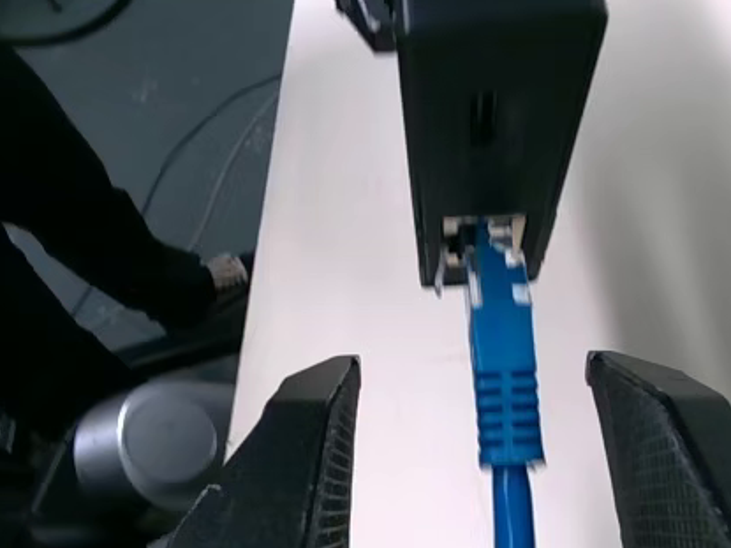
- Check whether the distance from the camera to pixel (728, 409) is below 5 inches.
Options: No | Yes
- Yes
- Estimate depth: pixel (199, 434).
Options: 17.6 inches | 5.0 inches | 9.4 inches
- 17.6 inches
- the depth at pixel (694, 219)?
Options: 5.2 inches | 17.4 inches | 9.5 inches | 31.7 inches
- 9.5 inches
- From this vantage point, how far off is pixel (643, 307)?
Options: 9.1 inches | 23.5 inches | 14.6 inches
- 9.1 inches
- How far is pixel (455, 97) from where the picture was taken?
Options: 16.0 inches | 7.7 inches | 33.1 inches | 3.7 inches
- 3.7 inches
